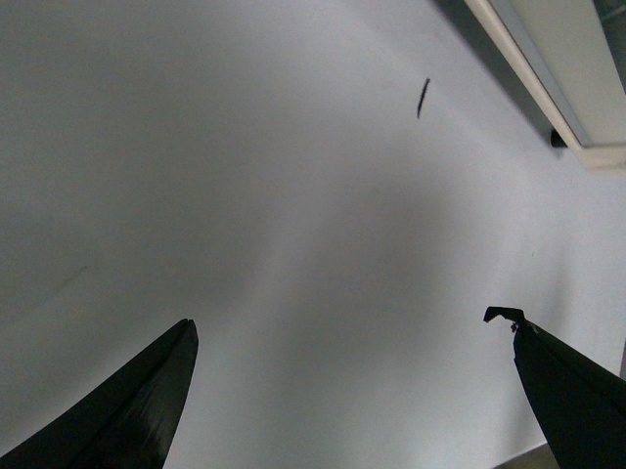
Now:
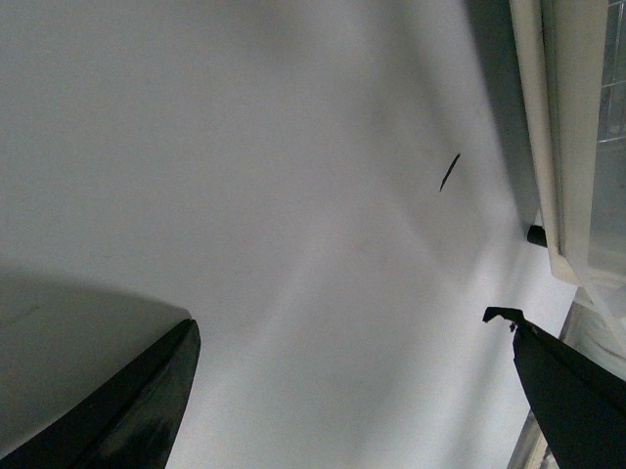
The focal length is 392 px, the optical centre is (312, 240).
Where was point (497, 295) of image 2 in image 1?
[531, 208]
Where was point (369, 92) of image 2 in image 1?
[307, 47]
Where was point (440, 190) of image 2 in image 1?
[418, 116]
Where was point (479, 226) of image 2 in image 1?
[481, 142]
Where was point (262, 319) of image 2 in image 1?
[268, 258]
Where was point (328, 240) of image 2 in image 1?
[309, 183]
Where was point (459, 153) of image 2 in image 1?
[428, 78]
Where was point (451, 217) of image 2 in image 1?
[441, 139]
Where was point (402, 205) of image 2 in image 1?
[378, 139]
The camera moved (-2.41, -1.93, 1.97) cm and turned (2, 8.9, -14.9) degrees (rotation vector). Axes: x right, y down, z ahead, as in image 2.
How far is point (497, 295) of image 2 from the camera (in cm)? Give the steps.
Same point in image 1: (531, 208)
Lens distortion: small
With the camera's turn undone = (531, 208) rotated by (-2, -8.9, 14.9) degrees = (457, 269)
Parallax in x = 457 - 497 = -40 px
Pixels from centre = 457 - 312 = 145 px
Depth = (focal length * move right - pixels from centre * move ahead) / parallax = (392 * (-2.41) - 145 * 1.97) / (-40) = (-944.72 - 285.65) / (-40) = -1230.37 / (-40) = 30.8 cm
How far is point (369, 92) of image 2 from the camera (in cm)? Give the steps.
Same point in image 1: (307, 47)
Lens distortion: small
With the camera's turn undone = (307, 47) rotated by (-2, -8.9, 14.9) degrees = (295, 60)
Parallax in x = 295 - 369 = -74 px
Pixels from centre = 295 - 312 = -17 px
Depth = (focal length * move right - pixels from centre * move ahead) / parallax = (392 * (-2.41) - (-17) * 1.97) / (-74) = (-944.72 - (-33.49)) / (-74) = -911.23 / (-74) = 12.3 cm
